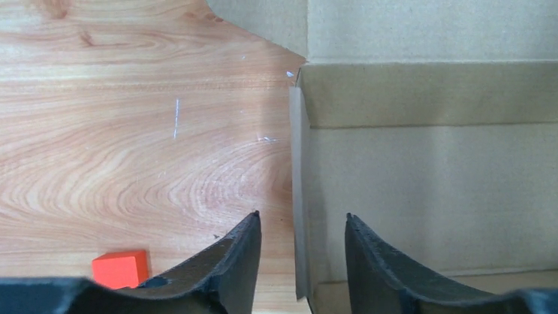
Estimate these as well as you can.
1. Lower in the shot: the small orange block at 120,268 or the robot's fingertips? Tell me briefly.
The small orange block at 120,268 is lower in the shot.
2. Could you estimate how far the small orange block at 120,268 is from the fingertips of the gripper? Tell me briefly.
Looks like 11.2 cm.
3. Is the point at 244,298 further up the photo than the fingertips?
No.
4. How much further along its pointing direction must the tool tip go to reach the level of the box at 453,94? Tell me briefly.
5.1 cm more.
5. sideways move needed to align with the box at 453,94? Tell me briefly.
I'd say 7.2 cm to the right.
